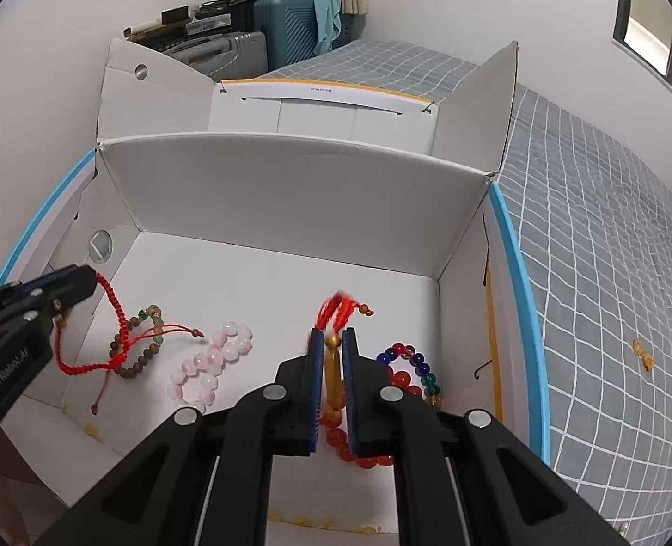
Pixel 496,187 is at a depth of 15 centimetres.
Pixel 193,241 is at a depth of 26 centimetres.
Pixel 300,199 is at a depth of 20 centimetres.
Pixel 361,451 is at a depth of 6 centimetres.
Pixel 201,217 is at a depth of 23 centimetres.
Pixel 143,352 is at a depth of 19 centimetres.
